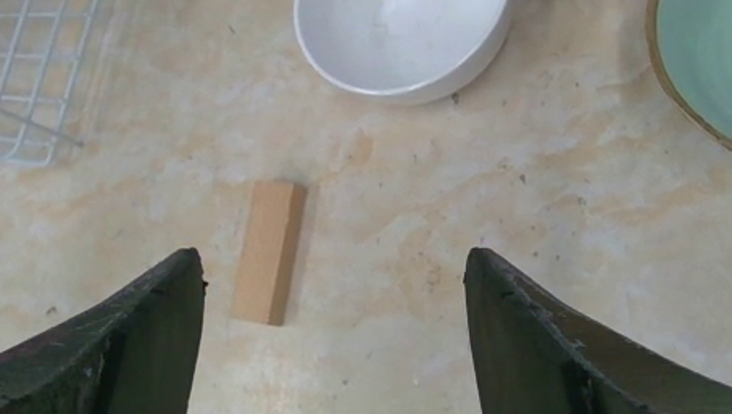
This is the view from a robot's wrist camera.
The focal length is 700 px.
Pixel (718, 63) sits 0.28 m from the camera.
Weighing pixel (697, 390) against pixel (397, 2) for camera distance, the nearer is pixel (697, 390).
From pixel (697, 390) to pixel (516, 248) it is 0.25 m.
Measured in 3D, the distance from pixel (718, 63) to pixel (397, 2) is 0.17 m.
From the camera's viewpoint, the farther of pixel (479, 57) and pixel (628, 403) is pixel (479, 57).
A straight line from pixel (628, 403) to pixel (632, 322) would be 0.25 m long.
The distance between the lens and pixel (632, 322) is 0.31 m.
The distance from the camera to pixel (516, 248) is 0.33 m.
